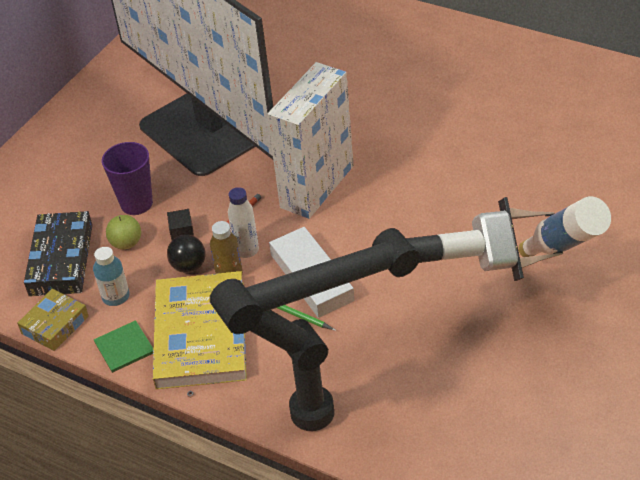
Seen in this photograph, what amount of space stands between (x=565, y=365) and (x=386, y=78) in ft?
2.581

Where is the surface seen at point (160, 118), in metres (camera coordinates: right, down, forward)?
(-0.312, -0.238, 2.474)

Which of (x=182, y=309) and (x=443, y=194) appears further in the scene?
(x=443, y=194)

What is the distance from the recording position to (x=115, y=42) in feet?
8.780

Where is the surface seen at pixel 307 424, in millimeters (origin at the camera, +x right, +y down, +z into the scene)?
(-19, 281, 1924)

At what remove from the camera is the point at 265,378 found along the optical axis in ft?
6.622

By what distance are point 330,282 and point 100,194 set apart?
2.317ft

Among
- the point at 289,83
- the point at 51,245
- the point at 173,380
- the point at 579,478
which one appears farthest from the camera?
the point at 289,83

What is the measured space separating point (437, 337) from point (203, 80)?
0.658 meters

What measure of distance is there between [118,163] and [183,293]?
314mm

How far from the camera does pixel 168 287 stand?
2134mm

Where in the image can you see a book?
(194,335)

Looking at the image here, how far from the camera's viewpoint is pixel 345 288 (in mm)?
2094

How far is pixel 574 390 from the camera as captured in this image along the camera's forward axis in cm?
195.7

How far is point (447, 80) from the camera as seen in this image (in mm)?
2505

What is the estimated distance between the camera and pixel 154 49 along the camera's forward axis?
2416 millimetres

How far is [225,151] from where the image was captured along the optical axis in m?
2.392

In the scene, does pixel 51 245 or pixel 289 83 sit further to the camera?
pixel 289 83
